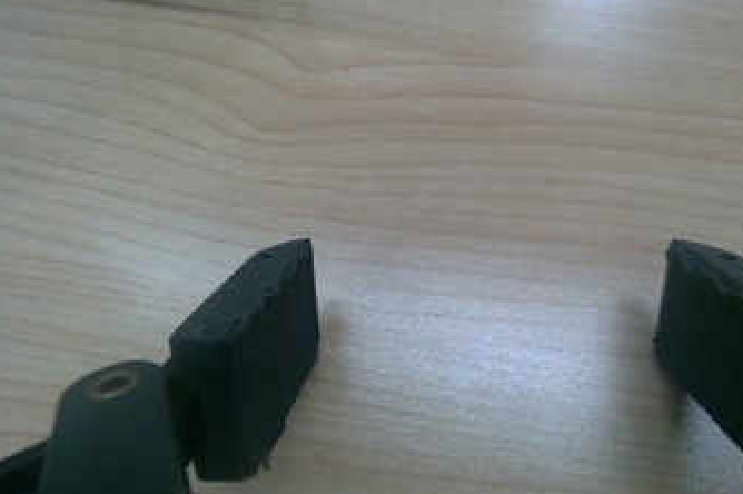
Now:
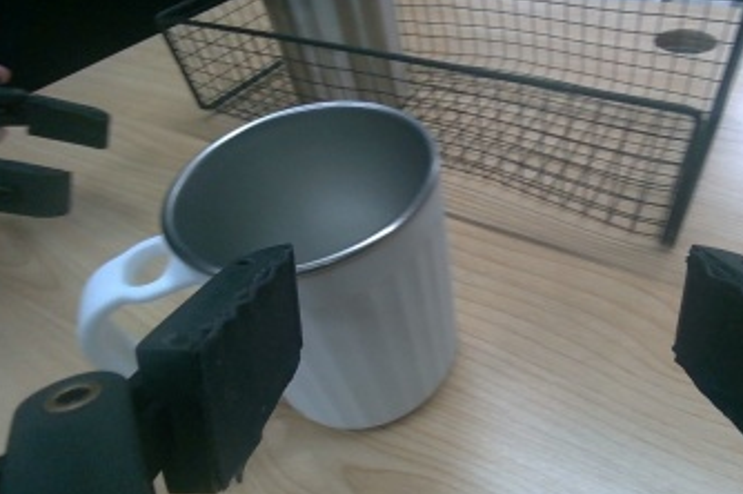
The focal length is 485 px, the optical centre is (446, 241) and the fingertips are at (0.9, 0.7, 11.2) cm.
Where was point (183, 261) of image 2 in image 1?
out of view
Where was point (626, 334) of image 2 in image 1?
[205, 97]
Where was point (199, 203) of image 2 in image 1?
out of view
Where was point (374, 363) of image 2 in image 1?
out of view
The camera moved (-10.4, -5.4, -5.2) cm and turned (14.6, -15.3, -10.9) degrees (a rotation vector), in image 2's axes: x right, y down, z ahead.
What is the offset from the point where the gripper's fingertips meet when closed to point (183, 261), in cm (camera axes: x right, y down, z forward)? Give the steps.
Same point in image 1: out of view, so can't triangulate
Depth by eye ≈ 13.6 cm
Right of the camera = (x - centre x) · depth / focal length = (183 - 446) · 13.6 / 485 = -7.4 cm
Down from the camera = (y - centre y) · depth / focal length = (261 - 241) · 13.6 / 485 = 0.6 cm
From the fingertips = (right, down, depth) - fingertips = (-7.4, 0.6, 13.6) - (0.9, 0.7, 11.2) = (-8.3, -0.1, 2.4) cm
If I closed now, would that point be between the fingertips? no
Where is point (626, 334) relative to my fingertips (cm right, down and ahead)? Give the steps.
Same point in image 1: (205, 97)
Lens distortion: small
Corrected for the turn = (205, 97) rotated by (-14.6, 15.3, 10.9) degrees = (374, 205)
Parallax in x = 374 - 626 = -252 px
Pixels from centre = 374 - 446 = -72 px
Depth = (focal length · move right - pixels from centre · move ahead) / parallax = (485 · (-10.4) - (-72) · (-5.2)) / (-252) = (-5044 - 374.4) / (-252) = -5418.4 / (-252) = 21.5 cm
Right of the camera = (x - centre x) · depth / focal length = (626 - 446) · 21.5 / 485 = 8.0 cm
Down from the camera = (y - centre y) · depth / focal length = (334 - 241) · 21.5 / 485 = 4.1 cm
From the fingertips = (right, down, depth) - fingertips = (8.0, 4.1, 21.5) - (0.9, 0.7, 11.2) = (7.1, 3.4, 10.3) cm
If I closed now, would that point be between the fingertips? no
